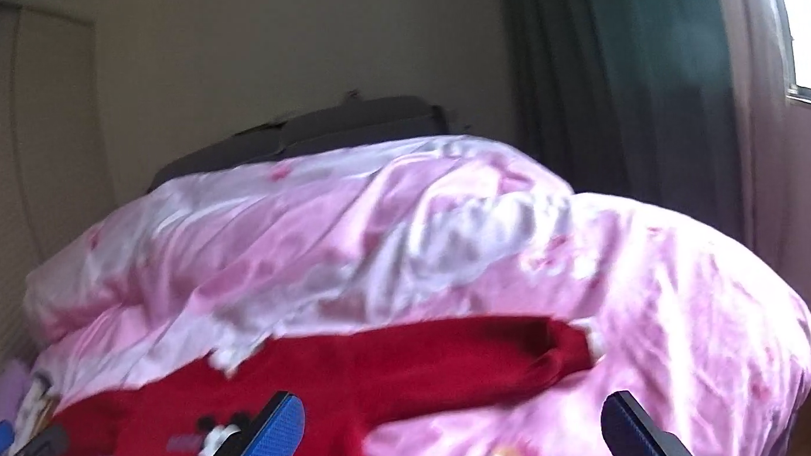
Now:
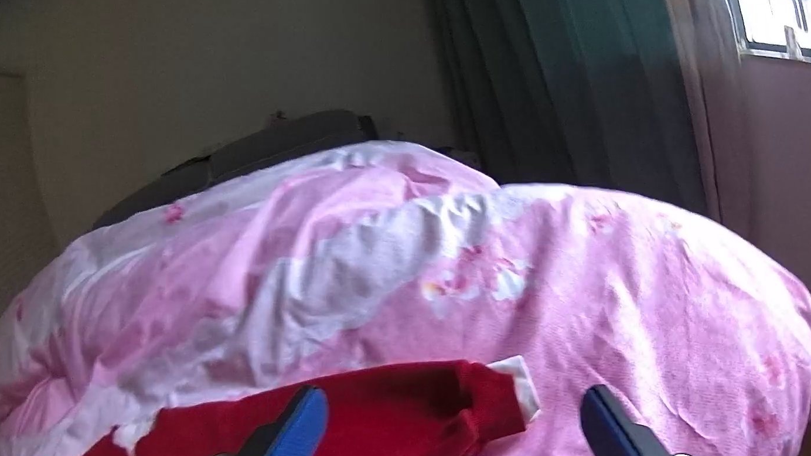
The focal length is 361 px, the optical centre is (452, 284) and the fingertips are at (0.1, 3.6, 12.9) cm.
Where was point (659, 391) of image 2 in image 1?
[686, 356]
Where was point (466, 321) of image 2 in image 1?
[551, 290]
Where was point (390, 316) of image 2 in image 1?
[494, 279]
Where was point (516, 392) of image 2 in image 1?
[587, 343]
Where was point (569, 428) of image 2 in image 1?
[622, 373]
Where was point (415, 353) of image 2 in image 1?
[513, 308]
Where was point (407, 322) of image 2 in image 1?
[508, 285]
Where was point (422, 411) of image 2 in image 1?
[517, 349]
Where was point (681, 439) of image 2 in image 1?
[698, 391]
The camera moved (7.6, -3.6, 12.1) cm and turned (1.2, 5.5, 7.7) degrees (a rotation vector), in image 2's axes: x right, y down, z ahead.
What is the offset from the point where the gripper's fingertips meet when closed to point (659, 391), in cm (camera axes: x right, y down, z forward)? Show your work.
Same point in image 1: (686, 356)
Lens distortion: too large to triangulate
Depth by eye ≈ 27.5 cm
Right of the camera ≈ 18.6 cm
Down from the camera ≈ 9.5 cm
Offset = (right, down, depth) - fingertips = (18.6, 9.5, 27.5) - (0.1, 3.6, 12.9) = (18.5, 5.9, 14.6) cm
Is that point where the fingertips would close? no
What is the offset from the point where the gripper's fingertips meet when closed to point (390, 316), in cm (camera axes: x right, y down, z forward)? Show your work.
Same point in image 1: (494, 279)
Lens distortion: small
Corrected for the turn = (494, 279) rotated by (-1.2, -5.5, -7.7) degrees = (459, 283)
Shift in x = 459 - 390 = 69 px
Pixels from centre = 459 - 452 = 7 px
Depth = (focal length × move right - pixels from centre × move ahead) / shift = (361 × 7.6 - 7 × 12.1) / 69 = (2743.6 - 84.7) / 69 = 2658.9 / 69 = 38.5 cm
Right of the camera = (x - centre x) × depth / focal length = (390 - 452) × 38.5 / 361 = -6.6 cm
Down from the camera = (y - centre y) × depth / focal length = (316 - 284) × 38.5 / 361 = 3.4 cm
Offset = (right, down, depth) - fingertips = (-6.6, 3.4, 38.5) - (0.1, 3.6, 12.9) = (-6.7, -0.2, 25.6) cm
Is that point where the fingertips would close? no
